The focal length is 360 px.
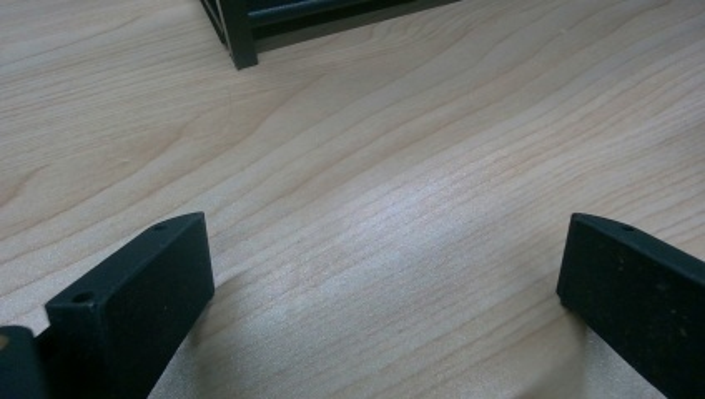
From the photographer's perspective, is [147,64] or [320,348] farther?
[147,64]

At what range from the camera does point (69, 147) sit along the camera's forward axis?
0.482ft

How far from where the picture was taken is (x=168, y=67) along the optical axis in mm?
181

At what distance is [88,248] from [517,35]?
0.23 m

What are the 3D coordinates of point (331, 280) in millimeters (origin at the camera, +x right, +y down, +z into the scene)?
(-7, 25, 112)

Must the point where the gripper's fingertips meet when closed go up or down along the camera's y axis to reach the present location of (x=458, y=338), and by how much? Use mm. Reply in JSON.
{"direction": "down", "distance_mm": 32}

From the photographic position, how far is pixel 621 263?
0.237 ft

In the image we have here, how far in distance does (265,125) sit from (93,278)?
4.05 inches

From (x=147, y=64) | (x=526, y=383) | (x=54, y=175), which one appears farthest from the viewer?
(x=147, y=64)

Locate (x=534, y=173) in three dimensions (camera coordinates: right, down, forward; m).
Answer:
(0.070, -0.010, 0.138)

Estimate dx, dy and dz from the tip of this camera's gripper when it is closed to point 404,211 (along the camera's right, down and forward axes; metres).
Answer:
(0.009, -0.003, 0.014)

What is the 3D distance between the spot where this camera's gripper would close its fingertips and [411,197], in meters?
0.02

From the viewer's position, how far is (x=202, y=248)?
0.09m

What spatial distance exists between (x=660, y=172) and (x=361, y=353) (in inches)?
5.32

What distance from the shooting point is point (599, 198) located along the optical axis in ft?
0.43

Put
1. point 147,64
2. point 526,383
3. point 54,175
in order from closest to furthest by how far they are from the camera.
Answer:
1. point 526,383
2. point 54,175
3. point 147,64

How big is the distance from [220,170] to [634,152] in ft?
0.55

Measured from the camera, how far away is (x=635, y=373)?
0.307 feet

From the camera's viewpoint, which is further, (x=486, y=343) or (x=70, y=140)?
(x=70, y=140)

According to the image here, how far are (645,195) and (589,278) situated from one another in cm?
7.8

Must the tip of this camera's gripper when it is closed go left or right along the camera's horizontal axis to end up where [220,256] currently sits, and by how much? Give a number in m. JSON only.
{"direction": "left", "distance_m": 0.052}

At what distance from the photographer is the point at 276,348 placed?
10.0 centimetres

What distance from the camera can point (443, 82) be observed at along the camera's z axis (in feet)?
0.57

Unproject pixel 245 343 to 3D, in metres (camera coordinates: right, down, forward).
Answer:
(-0.030, 0.040, 0.100)

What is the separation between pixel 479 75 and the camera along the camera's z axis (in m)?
0.18

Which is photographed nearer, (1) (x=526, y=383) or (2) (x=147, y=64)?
(1) (x=526, y=383)

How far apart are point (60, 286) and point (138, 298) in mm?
69
